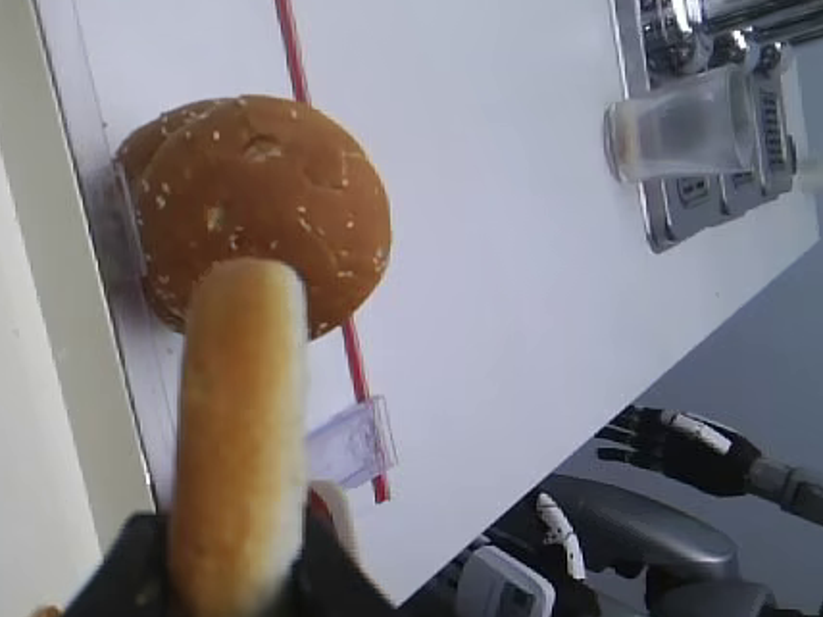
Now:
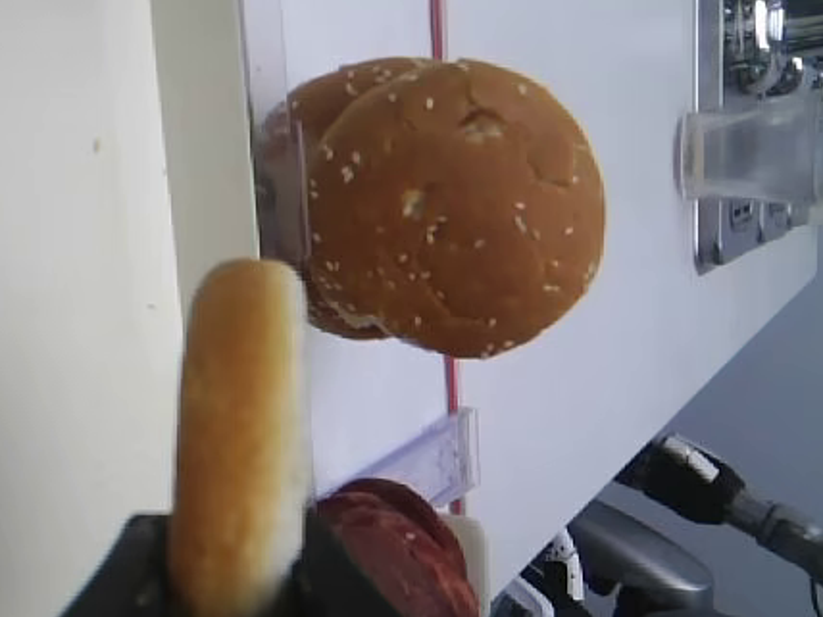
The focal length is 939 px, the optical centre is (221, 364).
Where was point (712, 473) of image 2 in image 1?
[725, 445]
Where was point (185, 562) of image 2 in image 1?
on the gripper
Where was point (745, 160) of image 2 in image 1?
[676, 139]
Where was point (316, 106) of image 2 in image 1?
[139, 149]
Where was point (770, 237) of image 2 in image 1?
[741, 208]
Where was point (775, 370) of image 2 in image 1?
[796, 337]
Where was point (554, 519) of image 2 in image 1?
[502, 494]
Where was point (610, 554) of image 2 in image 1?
[626, 536]
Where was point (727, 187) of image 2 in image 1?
[662, 167]
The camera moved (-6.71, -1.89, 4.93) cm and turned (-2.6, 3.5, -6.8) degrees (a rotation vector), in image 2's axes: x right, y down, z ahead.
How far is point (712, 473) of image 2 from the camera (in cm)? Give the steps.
Match in image 1: (725, 445)
Lens distortion: small
With the camera's turn undone = (725, 445) rotated by (2.6, -3.5, 6.8) degrees = (642, 454)
Parallax in x = 642 - 712 = -70 px
Pixels from centre = 642 - 221 = 421 px
Depth = (focal length * move right - pixels from centre * move ahead) / parallax = (939 * (-6.71) - 421 * 4.93) / (-70) = (-6300.69 - 2075.53) / (-70) = -8376.22 / (-70) = 119.7 cm
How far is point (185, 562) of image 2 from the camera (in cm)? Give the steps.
Match in image 1: it moves with the camera, so can't triangulate
Estimated depth: about 9.8 cm
